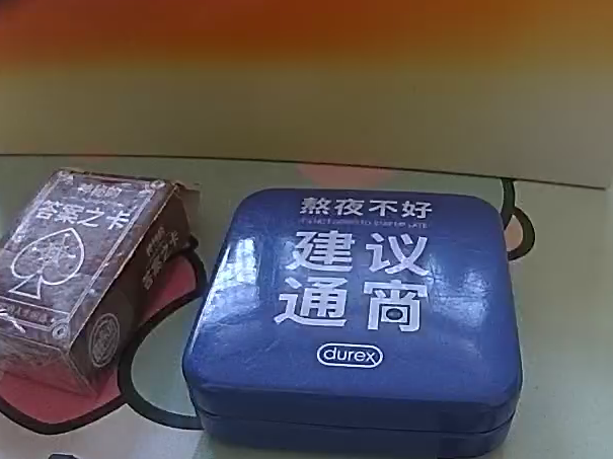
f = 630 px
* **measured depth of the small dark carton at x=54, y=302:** 12.6 centimeters.
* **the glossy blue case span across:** 6.2 centimeters.
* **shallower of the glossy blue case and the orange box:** The glossy blue case.
